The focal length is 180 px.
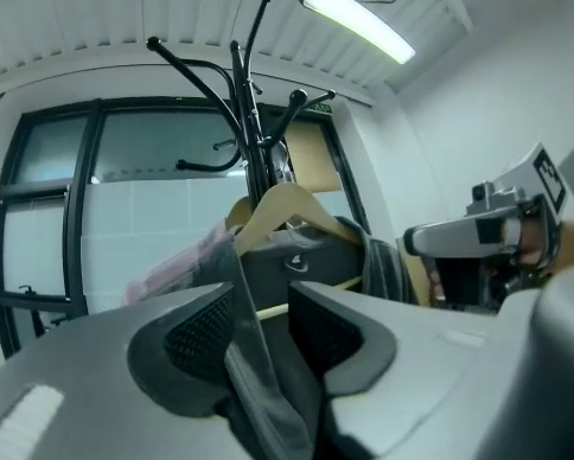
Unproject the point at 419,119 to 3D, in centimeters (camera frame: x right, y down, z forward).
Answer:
(168.7, -128.3, 171.1)

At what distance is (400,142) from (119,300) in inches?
122.04

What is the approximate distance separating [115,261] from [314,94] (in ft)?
7.855

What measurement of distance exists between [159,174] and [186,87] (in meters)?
0.856

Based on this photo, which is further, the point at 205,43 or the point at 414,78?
the point at 414,78

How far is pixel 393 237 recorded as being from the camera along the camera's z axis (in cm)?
168.4

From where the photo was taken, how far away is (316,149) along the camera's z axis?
1.800 m

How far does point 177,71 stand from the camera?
0.946m

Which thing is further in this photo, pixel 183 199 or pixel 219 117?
pixel 219 117

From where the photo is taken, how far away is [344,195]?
1.890 m

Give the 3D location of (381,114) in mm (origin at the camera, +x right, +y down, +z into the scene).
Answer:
(1295, -1468, 1945)

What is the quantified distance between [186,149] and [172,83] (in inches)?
25.10

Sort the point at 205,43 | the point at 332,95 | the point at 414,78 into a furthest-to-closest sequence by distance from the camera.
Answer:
the point at 414,78 → the point at 205,43 → the point at 332,95

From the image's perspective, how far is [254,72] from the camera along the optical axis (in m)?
1.196

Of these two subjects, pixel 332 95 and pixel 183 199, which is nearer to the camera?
pixel 332 95

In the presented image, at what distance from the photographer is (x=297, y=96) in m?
0.168

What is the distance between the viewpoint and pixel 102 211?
889 mm

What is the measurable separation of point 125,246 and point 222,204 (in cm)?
77.0

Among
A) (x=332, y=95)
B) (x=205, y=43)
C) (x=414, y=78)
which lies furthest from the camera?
(x=414, y=78)

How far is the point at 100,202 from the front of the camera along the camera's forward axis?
0.884m

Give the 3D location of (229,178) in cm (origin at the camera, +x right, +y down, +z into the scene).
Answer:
(-47.1, -41.8, 137.2)

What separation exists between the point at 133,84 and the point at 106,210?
1104 mm

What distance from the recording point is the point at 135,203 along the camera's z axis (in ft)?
3.327
